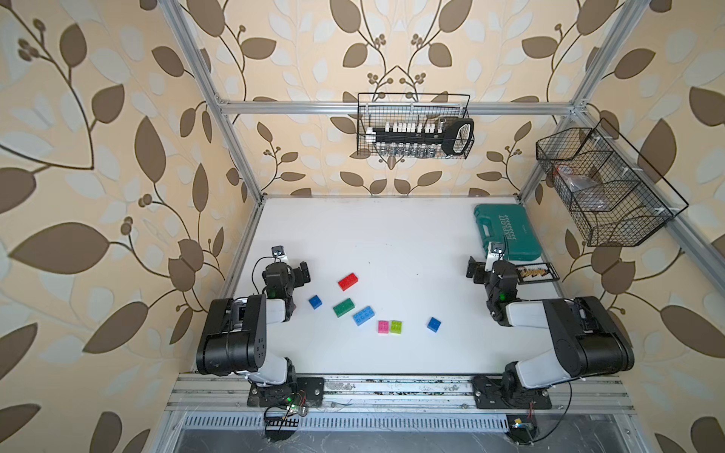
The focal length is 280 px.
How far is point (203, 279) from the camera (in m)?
0.891
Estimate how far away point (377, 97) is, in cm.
92.2
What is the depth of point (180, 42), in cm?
77.5
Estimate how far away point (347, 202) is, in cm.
121.2
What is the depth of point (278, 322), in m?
0.666
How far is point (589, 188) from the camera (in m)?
0.703
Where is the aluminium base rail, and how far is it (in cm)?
(347, 395), 76.2 cm
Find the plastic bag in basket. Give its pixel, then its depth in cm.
(588, 193), 71.3 cm
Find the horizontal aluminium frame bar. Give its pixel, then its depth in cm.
(219, 108), 93.4 cm
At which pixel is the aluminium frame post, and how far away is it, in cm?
(629, 16), 72.3 cm
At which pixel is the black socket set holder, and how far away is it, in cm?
(452, 136), 84.9 cm
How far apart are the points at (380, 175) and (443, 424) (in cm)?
86.5
